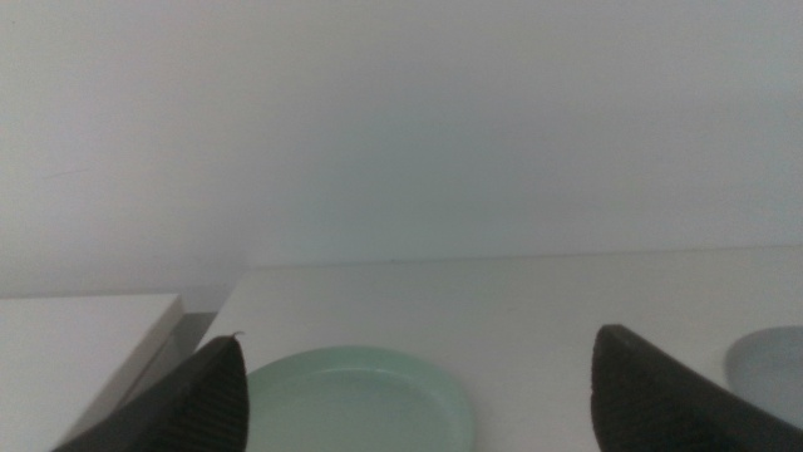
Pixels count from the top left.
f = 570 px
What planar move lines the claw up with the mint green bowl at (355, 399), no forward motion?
3.9 cm to the left / 20.7 cm down

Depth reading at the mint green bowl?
Roughly 42.5 cm

